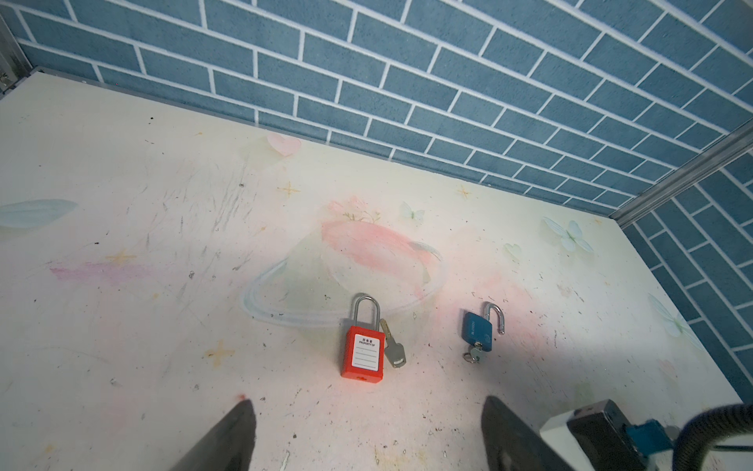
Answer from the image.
Q: In the camera's image, would moving the red padlock at [364, 340] straight to the right head it toward the blue padlock at [477, 326]?
A: Yes
Q: Which way in the image should the blue padlock at [477, 326] be dragged so it ends up nearer the red padlock at [364, 340], left or right?
A: Left
